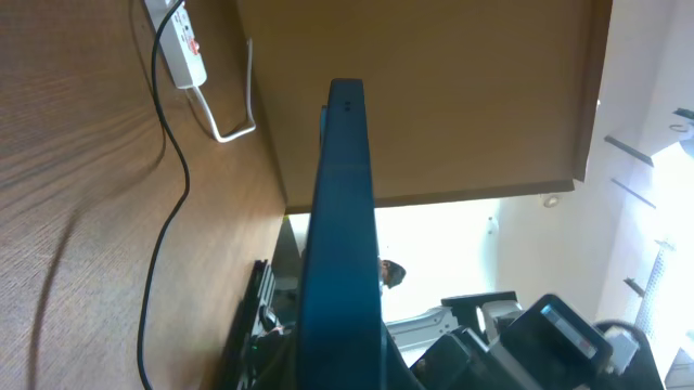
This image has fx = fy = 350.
From where this photo was taken, how far away is the spot at pixel (607, 278) in meters? Answer: I'd say 2.9 m.
From where this photo was taken, how far away is the spot at pixel (580, 217) in meters? Answer: I'd say 2.7 m.
From where this photo was taken, how far away is the spot at pixel (665, 87) in meters? Answer: I'd say 2.3 m.
From where this photo was taken, how far away is the spot at pixel (25, 232) in meters? Answer: I'd say 0.2 m.
From where this photo was taken, how far away is the spot at pixel (587, 246) in meters? Answer: I'd say 2.8 m.
